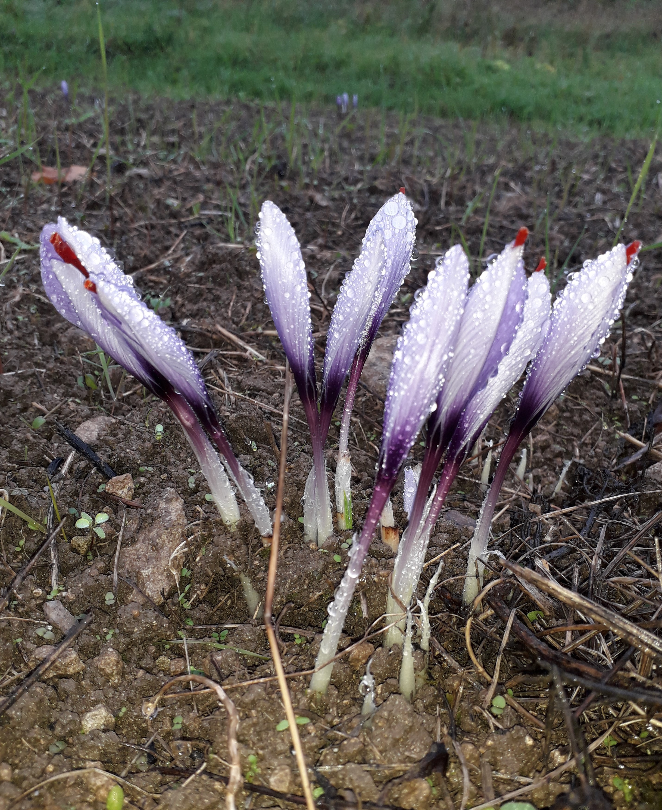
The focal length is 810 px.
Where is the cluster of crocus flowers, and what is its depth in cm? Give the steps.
Location: (473, 398)
Opposite edges: (311, 686), (619, 245)
Span in the image = √((619 - 311)² + (686 - 245)²) = 538 px
Actual span ≈ 11.2 cm
Distance = focal length × actual span / span in the image = 810 × 11.2 / 538 = 16.9 cm
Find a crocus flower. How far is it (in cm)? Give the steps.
Location: (404, 418)
Opposite edges: (317, 690), (456, 246)
Span in the image = √((456 - 317)² + (690 - 246)²) = 465 px
Actual span ≈ 9.1 cm
Distance = focal length × actual span / span in the image = 810 × 9.1 / 465 = 15.9 cm
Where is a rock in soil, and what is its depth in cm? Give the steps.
Location: (155, 548)
Opposite edges: (142, 592), (174, 490)
Span in the image = √((174 - 142)² + (592 - 490)²) = 107 px
Actual span ≈ 2.8 cm
Distance = focal length × actual span / span in the image = 810 × 2.8 / 107 = 21.2 cm
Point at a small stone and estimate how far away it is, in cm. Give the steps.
Location: (60, 665)
Opposite edges: (30, 658), (84, 666)
Span in the image = √((84 - 30)² + (666 - 658)²) = 55 px
Actual span ≈ 1.3 cm
Distance = focal length × actual span / span in the image = 810 × 1.3 / 55 = 19.1 cm
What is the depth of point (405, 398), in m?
0.159
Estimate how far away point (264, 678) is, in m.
0.184
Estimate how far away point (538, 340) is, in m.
0.173
